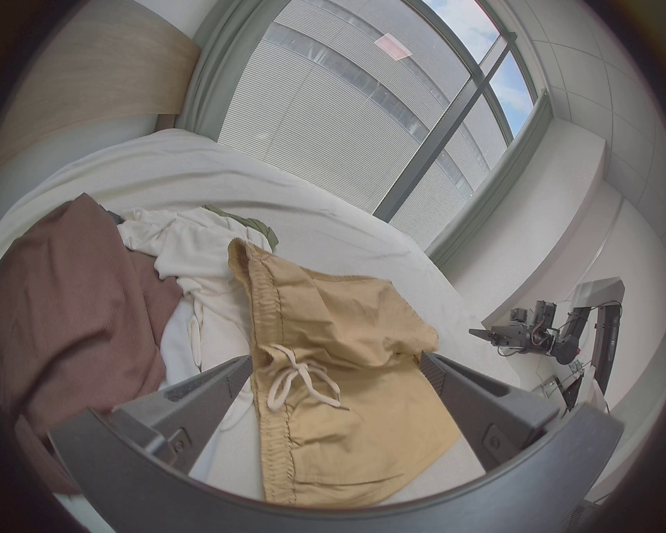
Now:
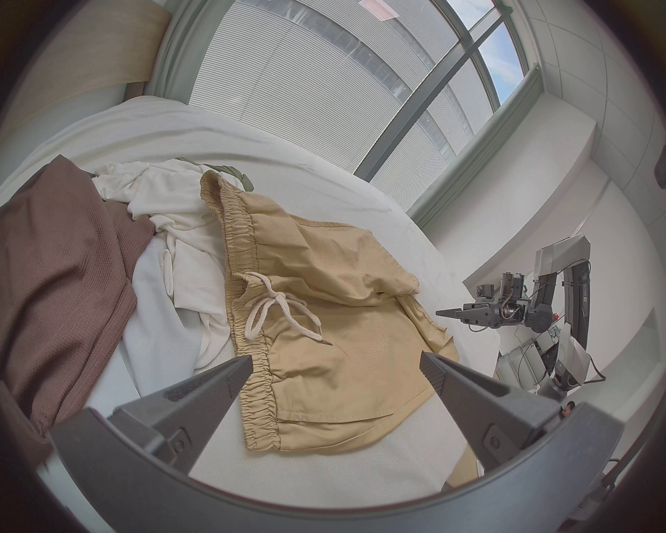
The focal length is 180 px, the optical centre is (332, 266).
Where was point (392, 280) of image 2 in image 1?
[411, 340]
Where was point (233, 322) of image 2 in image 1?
[257, 390]
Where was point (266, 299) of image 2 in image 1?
[289, 370]
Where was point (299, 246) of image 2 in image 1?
[323, 321]
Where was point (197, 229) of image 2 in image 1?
[224, 296]
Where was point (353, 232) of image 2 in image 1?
[373, 285]
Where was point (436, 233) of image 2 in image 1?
[456, 271]
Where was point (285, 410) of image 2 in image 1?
[303, 474]
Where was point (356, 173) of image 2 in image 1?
[376, 213]
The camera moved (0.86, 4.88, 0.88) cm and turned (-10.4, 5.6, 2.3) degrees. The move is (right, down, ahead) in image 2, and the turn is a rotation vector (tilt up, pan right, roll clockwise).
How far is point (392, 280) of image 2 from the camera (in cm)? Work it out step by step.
In image 1: (411, 340)
Lens distortion: too large to triangulate
Depth ≈ 33.0 cm
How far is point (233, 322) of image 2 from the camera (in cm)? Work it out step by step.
In image 1: (257, 390)
Lens distortion: too large to triangulate
Depth ≈ 16.4 cm
